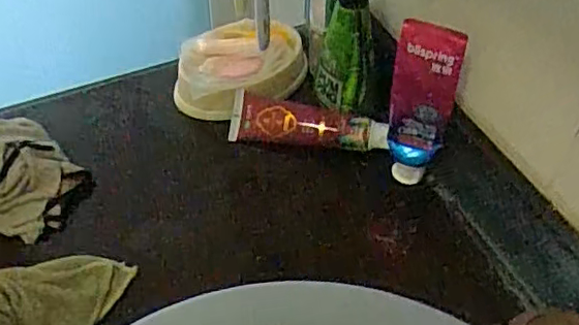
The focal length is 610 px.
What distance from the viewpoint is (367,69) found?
0.578 meters

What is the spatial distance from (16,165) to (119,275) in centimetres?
14.5

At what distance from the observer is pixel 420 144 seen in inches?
21.92

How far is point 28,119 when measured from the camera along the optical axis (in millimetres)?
623

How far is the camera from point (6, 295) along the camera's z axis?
1.525 ft

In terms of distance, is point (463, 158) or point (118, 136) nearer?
point (463, 158)

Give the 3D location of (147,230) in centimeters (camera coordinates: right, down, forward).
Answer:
(-13.3, 6.3, 57.4)

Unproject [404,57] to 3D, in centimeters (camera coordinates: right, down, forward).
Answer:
(9.4, -8.6, 49.9)

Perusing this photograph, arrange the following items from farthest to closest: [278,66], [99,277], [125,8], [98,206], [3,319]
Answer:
[125,8], [278,66], [98,206], [99,277], [3,319]

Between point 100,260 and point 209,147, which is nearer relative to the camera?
point 100,260

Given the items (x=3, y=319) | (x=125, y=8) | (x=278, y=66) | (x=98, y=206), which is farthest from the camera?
(x=125, y=8)

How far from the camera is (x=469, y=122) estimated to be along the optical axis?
51.6 centimetres

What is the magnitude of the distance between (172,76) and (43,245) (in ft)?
0.745

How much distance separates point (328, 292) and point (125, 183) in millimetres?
231

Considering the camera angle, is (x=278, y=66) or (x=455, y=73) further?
(x=278, y=66)

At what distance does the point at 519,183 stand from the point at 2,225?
17.56 inches

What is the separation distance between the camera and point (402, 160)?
57.5 cm

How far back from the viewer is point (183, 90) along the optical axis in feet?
2.087

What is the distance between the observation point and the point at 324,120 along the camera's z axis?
1.971 ft

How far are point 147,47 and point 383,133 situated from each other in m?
0.362

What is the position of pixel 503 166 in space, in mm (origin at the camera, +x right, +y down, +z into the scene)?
(179, 3, 514)

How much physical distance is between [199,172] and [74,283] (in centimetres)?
16.4

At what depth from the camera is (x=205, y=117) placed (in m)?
0.634
